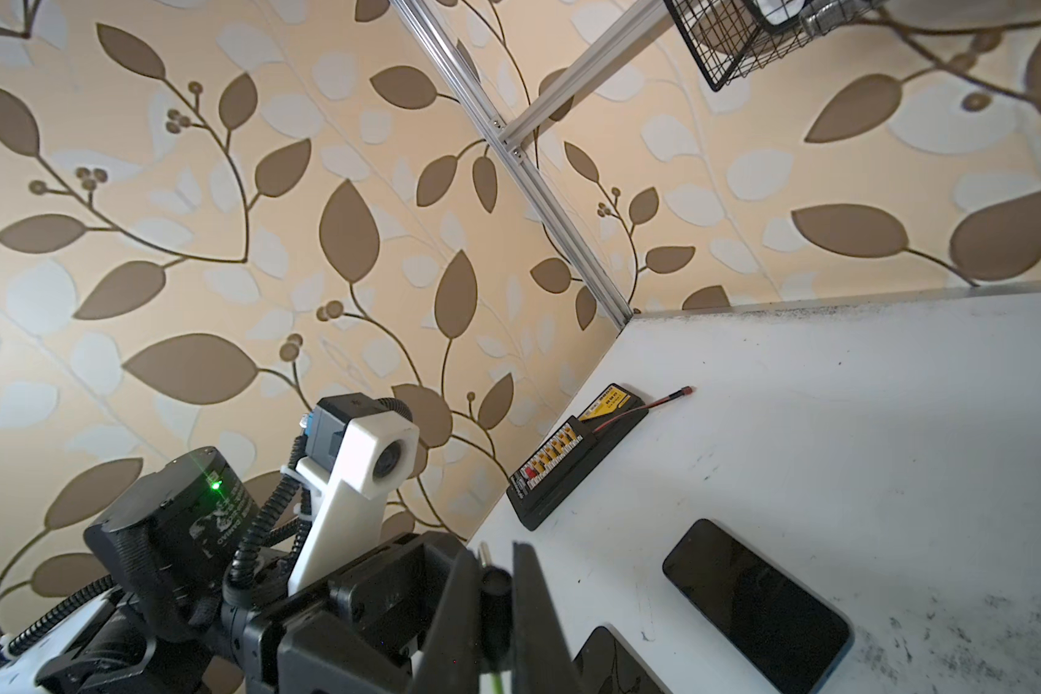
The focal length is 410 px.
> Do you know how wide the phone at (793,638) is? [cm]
7 centimetres
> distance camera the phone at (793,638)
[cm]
33 centimetres
